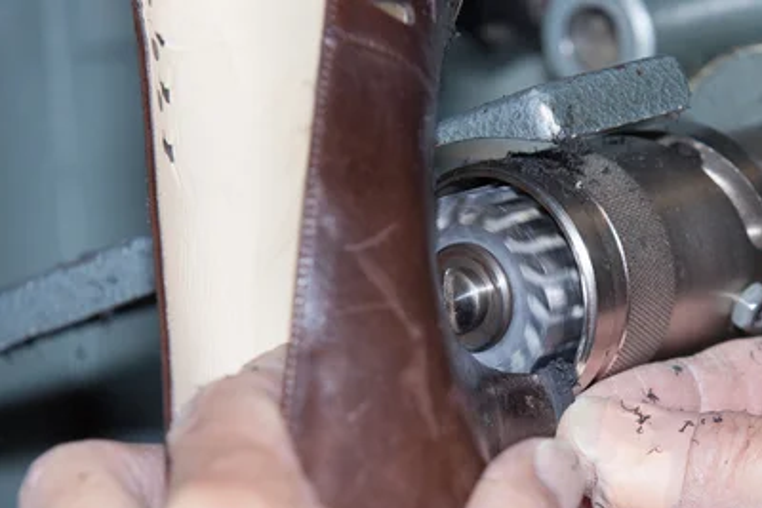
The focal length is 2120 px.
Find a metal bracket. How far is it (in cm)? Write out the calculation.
Location: (576, 105)
Edges: (439, 134), (686, 82)
Size in pixels = √((686 − 439)² + (134 − 82)²) = 252 px
Actual size ≈ 4.6 cm
Depth = focal length × actual size / size in pixels = 2120 × 4.6 / 252 = 38.7 cm
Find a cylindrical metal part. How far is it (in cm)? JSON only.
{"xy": [637, 242], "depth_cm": 37.7}
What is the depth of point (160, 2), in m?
0.334
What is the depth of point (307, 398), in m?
0.319
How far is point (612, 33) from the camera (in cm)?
49.0
